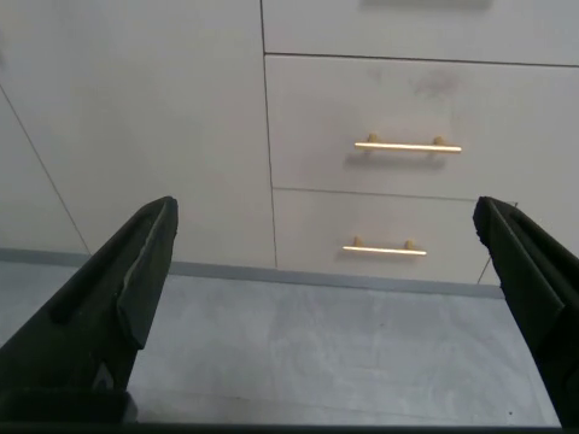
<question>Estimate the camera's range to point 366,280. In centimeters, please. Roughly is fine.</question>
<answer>89 centimeters</answer>
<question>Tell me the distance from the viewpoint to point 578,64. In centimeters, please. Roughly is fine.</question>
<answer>49 centimeters</answer>
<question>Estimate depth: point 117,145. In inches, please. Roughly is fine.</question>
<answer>25 inches</answer>
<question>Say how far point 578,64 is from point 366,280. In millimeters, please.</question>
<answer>561 millimeters</answer>
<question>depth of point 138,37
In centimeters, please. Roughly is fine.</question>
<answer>51 centimeters</answer>
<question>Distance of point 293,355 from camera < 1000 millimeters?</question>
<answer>Yes</answer>
